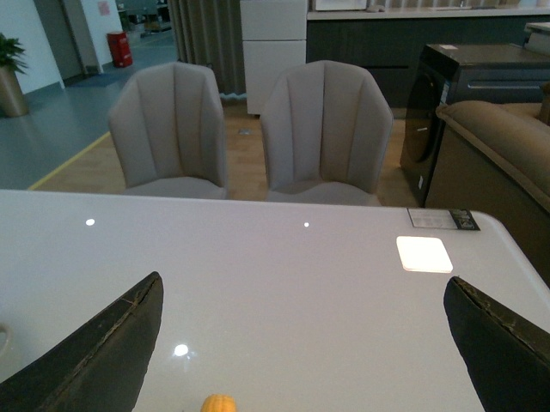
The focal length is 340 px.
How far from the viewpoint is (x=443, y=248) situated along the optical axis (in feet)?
2.175

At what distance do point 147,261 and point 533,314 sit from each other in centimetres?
65.7

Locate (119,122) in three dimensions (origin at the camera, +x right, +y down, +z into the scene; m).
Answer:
(-0.573, -0.323, 1.250)

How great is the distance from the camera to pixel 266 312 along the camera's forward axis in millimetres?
536

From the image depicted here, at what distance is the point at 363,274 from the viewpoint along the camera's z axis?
0.605 m

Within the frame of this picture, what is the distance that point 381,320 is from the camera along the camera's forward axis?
1.706ft

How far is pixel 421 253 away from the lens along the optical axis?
64.8 centimetres

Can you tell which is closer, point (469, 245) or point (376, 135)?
point (469, 245)

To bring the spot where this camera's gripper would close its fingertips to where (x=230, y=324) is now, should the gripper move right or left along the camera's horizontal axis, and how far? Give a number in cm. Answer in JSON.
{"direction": "left", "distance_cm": 7.5}

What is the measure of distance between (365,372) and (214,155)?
103.9 centimetres

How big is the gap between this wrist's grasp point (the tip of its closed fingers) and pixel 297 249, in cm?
56.7

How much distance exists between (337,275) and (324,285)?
3.5 centimetres

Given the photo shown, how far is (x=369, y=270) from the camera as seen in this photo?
2.007 feet

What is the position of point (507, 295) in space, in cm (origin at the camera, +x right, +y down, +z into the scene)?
(38.6, 14.2, 56.3)

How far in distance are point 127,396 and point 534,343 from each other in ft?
0.301

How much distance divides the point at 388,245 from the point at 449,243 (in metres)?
0.124

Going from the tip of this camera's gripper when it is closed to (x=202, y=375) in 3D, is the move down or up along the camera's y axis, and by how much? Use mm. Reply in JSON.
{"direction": "down", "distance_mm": 193}

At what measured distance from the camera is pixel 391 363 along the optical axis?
0.459 m

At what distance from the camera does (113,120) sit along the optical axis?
1.242 meters

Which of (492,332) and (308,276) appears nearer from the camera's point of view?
(492,332)

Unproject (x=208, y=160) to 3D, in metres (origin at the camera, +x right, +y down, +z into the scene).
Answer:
(-0.263, -0.198, 1.350)

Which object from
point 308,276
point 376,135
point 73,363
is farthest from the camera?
point 376,135

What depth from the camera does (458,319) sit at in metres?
0.092

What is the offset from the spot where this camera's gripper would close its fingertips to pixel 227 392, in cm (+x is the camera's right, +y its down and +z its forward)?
(-6.8, 20.5, 32.3)

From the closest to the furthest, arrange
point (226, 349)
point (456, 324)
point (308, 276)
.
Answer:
1. point (456, 324)
2. point (226, 349)
3. point (308, 276)

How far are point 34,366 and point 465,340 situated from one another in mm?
99

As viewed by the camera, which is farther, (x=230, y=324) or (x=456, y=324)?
(x=230, y=324)
